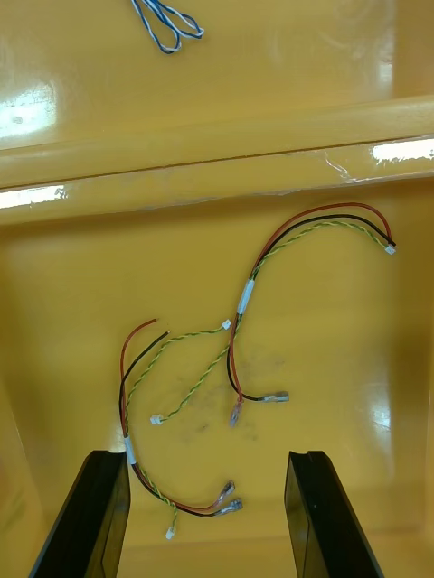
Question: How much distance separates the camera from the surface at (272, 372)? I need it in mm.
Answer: 246 millimeters.

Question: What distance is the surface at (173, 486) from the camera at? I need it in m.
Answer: 0.272 meters.

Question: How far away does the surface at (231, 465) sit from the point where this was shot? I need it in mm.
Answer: 266 millimeters.

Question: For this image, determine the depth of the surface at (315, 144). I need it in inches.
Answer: 5.8 inches.

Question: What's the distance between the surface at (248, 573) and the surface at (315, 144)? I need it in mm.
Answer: 306 millimeters.

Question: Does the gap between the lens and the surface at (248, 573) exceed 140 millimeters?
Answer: Yes.

